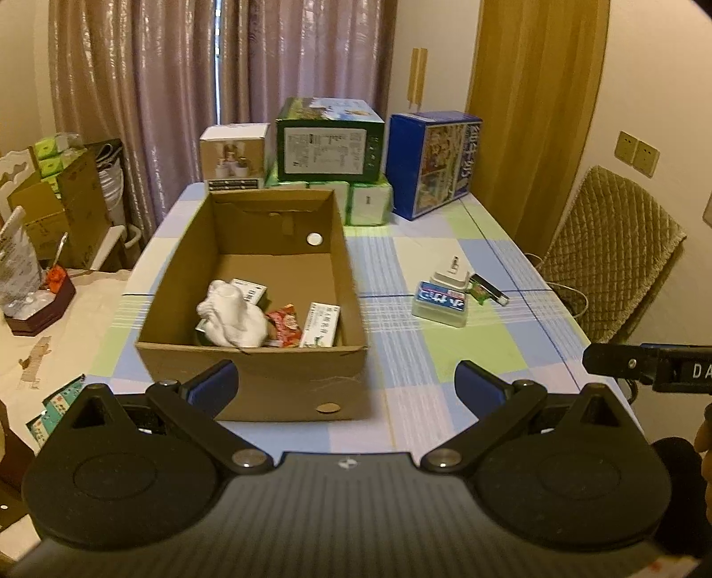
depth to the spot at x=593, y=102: 30.0 in
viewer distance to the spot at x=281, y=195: 20.6 in
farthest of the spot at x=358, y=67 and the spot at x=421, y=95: the spot at x=358, y=67
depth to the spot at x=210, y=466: 2.1 in
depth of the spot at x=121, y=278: 35.4 in
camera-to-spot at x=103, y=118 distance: 49.0 in
